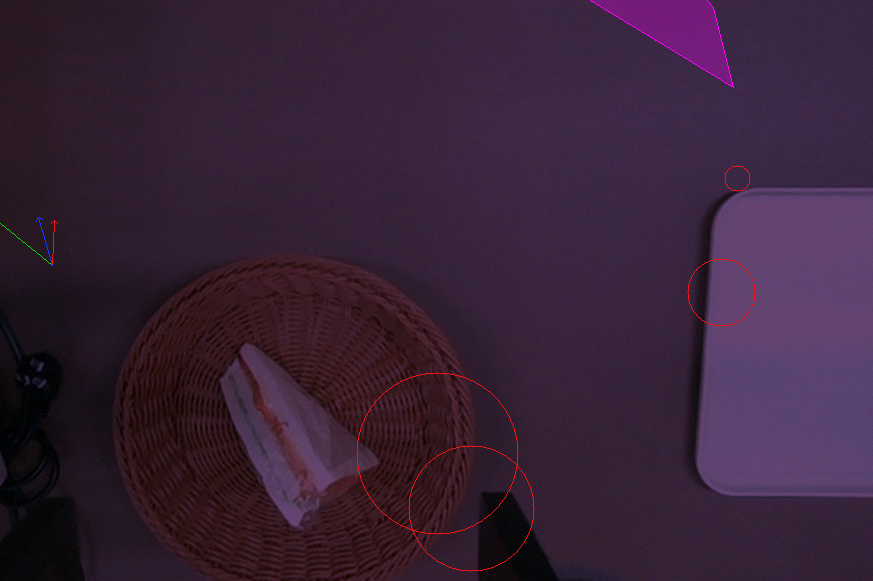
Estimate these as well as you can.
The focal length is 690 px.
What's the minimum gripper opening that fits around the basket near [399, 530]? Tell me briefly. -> For the basket near [399, 530], the width is 29.1 centimeters.
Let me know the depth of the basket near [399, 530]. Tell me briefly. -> The camera is separated from the basket near [399, 530] by 58.3 centimeters.
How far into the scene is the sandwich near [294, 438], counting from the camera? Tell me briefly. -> Seen from the camera, the sandwich near [294, 438] lies at a depth of 51.2 centimeters.
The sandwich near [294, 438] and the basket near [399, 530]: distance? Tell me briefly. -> Between the sandwich near [294, 438] and the basket near [399, 530], the distance is 14.4 centimeters.
